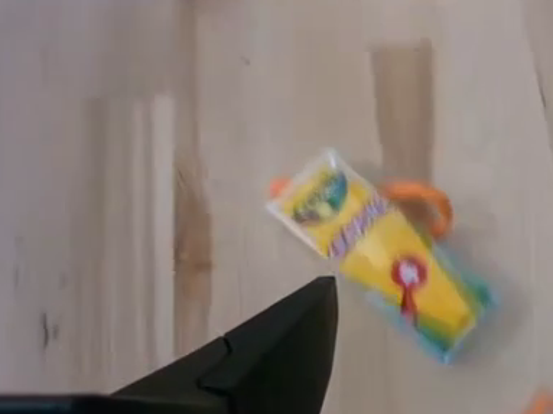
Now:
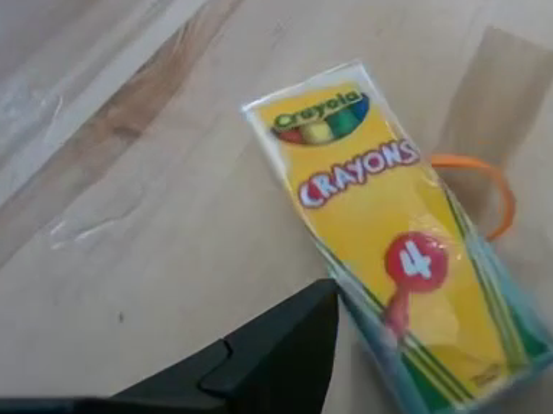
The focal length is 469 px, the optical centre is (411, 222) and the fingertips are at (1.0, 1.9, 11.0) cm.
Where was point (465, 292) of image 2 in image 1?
[440, 278]
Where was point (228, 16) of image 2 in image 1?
[197, 144]
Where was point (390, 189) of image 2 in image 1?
[379, 234]
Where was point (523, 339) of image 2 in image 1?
[477, 297]
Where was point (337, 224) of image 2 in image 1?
[357, 265]
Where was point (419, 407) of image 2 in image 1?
[438, 349]
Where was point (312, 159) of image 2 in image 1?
[327, 230]
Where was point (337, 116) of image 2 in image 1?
[330, 195]
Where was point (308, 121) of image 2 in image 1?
[315, 206]
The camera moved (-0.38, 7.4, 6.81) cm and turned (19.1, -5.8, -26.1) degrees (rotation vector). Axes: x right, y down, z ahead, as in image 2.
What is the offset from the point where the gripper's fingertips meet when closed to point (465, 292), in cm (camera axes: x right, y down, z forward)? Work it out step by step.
Same point in image 1: (440, 278)
Lens distortion: small
With the camera's turn undone = (440, 278) rotated by (-19.1, 5.8, 26.1) degrees = (423, 465)
Parallax in y = 465 - 292 = 173 px
Pixels from centre = 465 - 222 = 243 px
Depth = (focal length * move down - pixels from centre * move ahead) / parallax = (469 * 7.4 - 243 * 6.81) / 173 = (3470.6 - 1654.83) / 173 = 1815.77 / 173 = 10.5 cm
Right of the camera = (x - centre x) * depth / focal length = (465 - 411) * 10.5 / 469 = 1.2 cm
Down from the camera = (y - centre y) * depth / focal length = (292 - 222) * 10.5 / 469 = 1.6 cm
Offset = (right, down, depth) - fingertips = (1.2, 1.6, 10.5) - (1.0, 1.9, 11.0) = (0.2, -0.3, -0.5) cm
Between the fingers? yes
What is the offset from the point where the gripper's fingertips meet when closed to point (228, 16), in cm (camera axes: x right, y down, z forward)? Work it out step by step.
Same point in image 1: (197, 144)
Lens distortion: small
With the camera's turn undone = (197, 144) rotated by (-19.1, 5.8, 26.1) degrees = (274, 226)
Parallax in y = 226 - 16 = 210 px
Pixels from centre = 226 - 222 = 4 px
Depth = (focal length * move down - pixels from centre * move ahead) / parallax = (469 * 7.4 - 4 * 6.81) / 210 = (3470.6 - 27.24) / 210 = 3443.36 / 210 = 16.4 cm
Right of the camera = (x - centre x) * depth / focal length = (228 - 411) * 16.4 / 469 = -6.4 cm
Down from the camera = (y - centre y) * depth / focal length = (16 - 222) * 16.4 / 469 = -7.2 cm
Offset = (right, down, depth) - fingertips = (-6.4, -7.2, 16.4) - (1.0, 1.9, 11.0) = (-7.4, -9.1, 5.4) cm
Between the fingers? no
